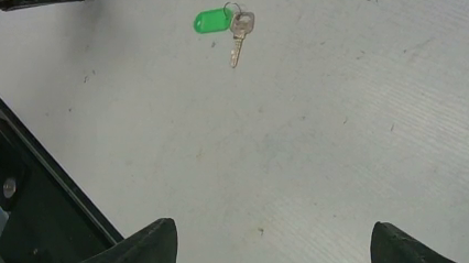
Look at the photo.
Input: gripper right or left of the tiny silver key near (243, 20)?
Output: Right
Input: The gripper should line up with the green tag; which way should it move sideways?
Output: Left
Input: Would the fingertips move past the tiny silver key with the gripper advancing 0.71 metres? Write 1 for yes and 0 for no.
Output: 1
